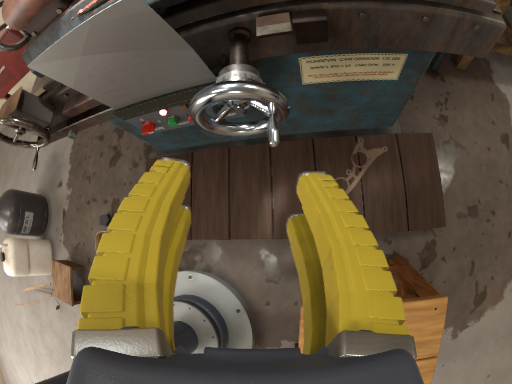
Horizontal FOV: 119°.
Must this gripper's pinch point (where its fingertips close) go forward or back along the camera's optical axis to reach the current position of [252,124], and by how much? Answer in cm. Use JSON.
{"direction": "forward", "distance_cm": 24.2}

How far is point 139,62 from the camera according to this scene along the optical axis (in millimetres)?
327

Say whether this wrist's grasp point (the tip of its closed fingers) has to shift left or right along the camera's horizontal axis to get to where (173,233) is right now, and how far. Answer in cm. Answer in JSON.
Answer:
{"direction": "left", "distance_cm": 3.6}

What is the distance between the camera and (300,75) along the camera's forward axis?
1.816 ft

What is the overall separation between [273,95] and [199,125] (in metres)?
0.13

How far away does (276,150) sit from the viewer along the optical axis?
93.2cm

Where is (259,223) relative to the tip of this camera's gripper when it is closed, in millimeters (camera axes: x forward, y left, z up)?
(756, -21, -111)

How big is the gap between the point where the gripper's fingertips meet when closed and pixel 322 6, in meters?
0.36

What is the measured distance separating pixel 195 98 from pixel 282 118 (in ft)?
0.41

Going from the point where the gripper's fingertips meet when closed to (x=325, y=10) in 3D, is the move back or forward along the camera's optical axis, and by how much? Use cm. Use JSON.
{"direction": "forward", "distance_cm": 16.3}

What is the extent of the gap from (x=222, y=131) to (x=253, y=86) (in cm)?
12.4

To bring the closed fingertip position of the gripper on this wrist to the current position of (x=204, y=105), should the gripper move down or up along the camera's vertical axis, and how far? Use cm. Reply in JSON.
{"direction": "up", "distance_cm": 11.6}

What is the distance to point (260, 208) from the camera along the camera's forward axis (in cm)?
91.0

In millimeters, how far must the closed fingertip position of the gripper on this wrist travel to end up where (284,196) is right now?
758

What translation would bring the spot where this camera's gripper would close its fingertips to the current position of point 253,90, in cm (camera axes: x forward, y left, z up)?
(13.0, -0.5, 12.6)

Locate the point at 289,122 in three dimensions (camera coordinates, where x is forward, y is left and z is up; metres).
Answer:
(0.822, -0.116, 0.240)

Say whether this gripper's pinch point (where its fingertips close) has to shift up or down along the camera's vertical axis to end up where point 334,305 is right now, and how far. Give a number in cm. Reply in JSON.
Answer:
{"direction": "down", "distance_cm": 3.2}

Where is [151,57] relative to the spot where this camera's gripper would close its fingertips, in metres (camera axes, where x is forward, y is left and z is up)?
(0.174, 0.154, 0.215)

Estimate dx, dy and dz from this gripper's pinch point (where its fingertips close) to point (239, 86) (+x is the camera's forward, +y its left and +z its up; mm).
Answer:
(126, 11, 130)

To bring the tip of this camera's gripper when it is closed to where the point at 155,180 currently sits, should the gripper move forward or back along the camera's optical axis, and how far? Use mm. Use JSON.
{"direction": "back", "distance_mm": 36}
